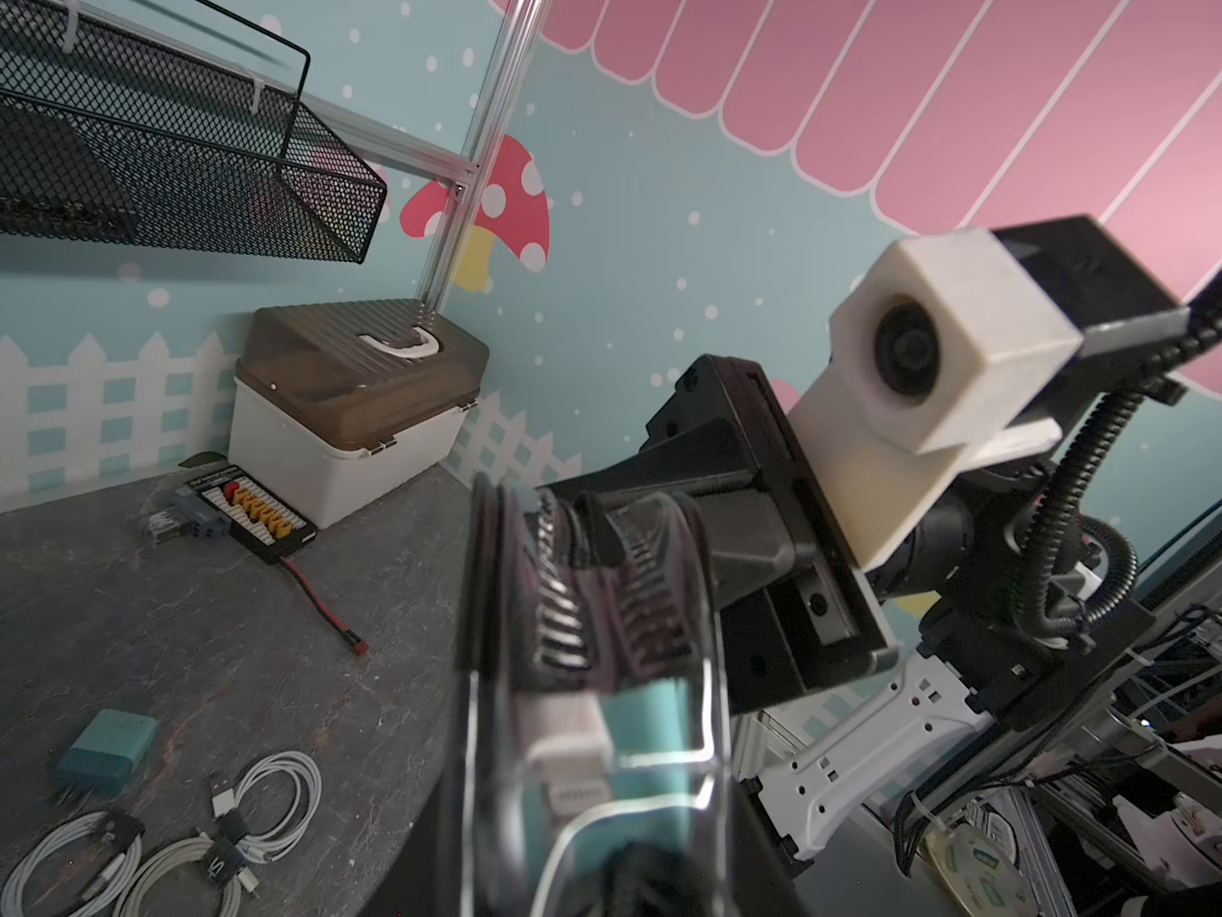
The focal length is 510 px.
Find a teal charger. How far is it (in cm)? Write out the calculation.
Pixel: (101, 762)
Endpoints: (80, 734), (133, 773)
Size in pixels = √((133 - 80)² + (773 - 734)²) = 66 px
Physical size ≈ 4.7 cm
Distance from the camera = focal length × physical size / size in pixels = 510 × 4.7 / 66 = 36.3 cm
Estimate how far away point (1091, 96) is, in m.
0.511
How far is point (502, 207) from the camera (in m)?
0.821
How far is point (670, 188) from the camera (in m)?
0.702
